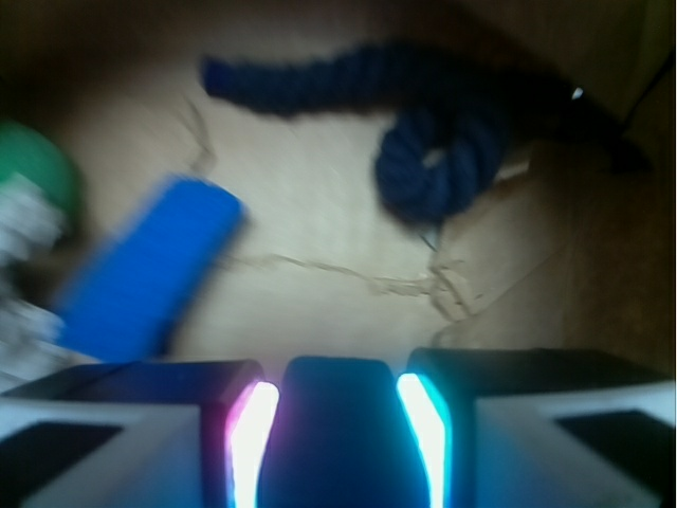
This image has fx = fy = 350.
<question>What's the depth of the lighter blue flat block at 149,271 in this frame? Reply in plain English.</question>
<answer>The camera sees the lighter blue flat block at 149,271 at a depth of 122 mm.</answer>
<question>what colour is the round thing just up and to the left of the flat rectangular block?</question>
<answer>green</answer>
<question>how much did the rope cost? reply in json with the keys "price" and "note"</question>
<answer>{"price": null, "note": "can't tell the price of the rope from a photo"}</answer>
<question>Find the depth of pixel 208,89. Reply in plain English.</question>
<answer>Pixel 208,89 has a depth from the camera of 137 mm.</answer>
<question>how far away is pixel 433,130 from the camera in this shot
Reply in plain English.</question>
<answer>In this image, the depth of pixel 433,130 is roughly 126 mm.</answer>
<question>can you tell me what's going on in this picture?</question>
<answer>it's a blurry view from a gripper camera looking down on a tan, creased surface with a few objects on it, including a dark knotted rope, a blue block and something round and green, with the gripper's dark jaws at the bottom.</answer>
